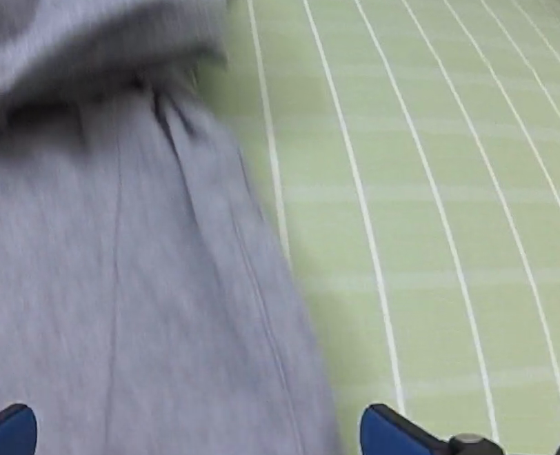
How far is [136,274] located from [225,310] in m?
0.04

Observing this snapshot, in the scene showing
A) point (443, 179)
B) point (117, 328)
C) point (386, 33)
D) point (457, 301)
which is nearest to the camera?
point (117, 328)

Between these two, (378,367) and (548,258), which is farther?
(548,258)

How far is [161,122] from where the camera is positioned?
0.734 feet

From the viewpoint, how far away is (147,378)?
0.542 feet

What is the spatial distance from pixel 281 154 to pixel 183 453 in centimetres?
14.4

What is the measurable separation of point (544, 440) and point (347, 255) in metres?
0.11

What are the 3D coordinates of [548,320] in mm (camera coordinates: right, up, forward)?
(119, -37, 201)

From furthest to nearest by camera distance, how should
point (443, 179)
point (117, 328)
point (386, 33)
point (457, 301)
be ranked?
point (386, 33) → point (443, 179) → point (457, 301) → point (117, 328)

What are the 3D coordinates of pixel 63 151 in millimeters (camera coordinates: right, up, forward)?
(-97, 37, 218)

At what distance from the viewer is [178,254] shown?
19.2cm

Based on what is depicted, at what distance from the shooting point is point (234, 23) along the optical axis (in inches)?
12.12

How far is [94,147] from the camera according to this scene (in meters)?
0.22

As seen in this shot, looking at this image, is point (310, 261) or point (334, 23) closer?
point (310, 261)

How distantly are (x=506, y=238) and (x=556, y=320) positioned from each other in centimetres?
4.5

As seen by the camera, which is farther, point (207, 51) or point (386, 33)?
point (386, 33)

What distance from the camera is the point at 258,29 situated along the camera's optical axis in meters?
0.30

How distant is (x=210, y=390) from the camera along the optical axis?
0.532 ft

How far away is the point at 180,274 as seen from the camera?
18.7 cm

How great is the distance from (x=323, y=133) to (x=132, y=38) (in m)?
0.10

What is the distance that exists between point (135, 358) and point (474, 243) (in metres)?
0.15

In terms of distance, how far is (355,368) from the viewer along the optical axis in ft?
0.60

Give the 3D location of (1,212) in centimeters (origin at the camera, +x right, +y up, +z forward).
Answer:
(-12.1, 0.9, 20.1)
